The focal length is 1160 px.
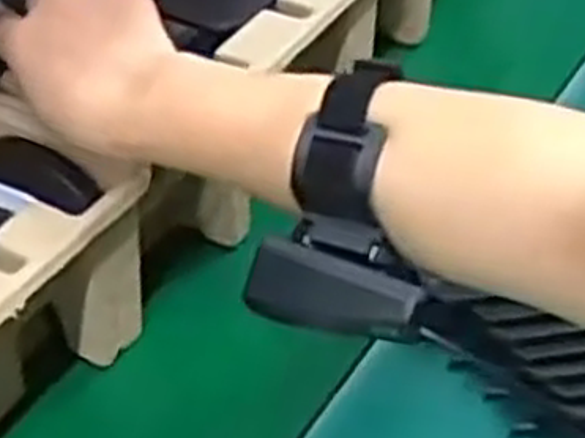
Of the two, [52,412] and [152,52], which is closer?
[152,52]

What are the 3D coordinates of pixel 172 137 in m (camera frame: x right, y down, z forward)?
(-0.049, -0.033, 0.478)

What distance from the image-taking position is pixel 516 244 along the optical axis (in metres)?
0.427

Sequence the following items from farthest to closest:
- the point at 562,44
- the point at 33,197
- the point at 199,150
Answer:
the point at 562,44 > the point at 33,197 > the point at 199,150

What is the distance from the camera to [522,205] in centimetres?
42.3

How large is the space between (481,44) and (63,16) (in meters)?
1.061

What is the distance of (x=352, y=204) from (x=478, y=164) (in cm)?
5.1

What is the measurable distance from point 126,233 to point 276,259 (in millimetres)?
109

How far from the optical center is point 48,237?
50.3cm

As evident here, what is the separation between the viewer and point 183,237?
2.130 feet

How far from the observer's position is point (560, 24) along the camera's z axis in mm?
1525

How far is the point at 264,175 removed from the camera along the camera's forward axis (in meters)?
0.469

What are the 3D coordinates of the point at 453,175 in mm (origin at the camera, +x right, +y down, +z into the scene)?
(59, -16, 433)

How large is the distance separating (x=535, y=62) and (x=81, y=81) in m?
1.127

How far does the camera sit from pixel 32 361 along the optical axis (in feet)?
1.920

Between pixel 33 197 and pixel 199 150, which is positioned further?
pixel 33 197

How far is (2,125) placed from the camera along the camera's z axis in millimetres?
575

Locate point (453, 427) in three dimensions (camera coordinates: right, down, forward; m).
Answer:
(0.073, 0.095, 0.528)

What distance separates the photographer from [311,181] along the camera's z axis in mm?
450

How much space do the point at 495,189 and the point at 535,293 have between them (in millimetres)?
41

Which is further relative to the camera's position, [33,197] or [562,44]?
[562,44]

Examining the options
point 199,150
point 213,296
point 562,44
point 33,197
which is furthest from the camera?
point 562,44

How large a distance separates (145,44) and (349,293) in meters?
0.149
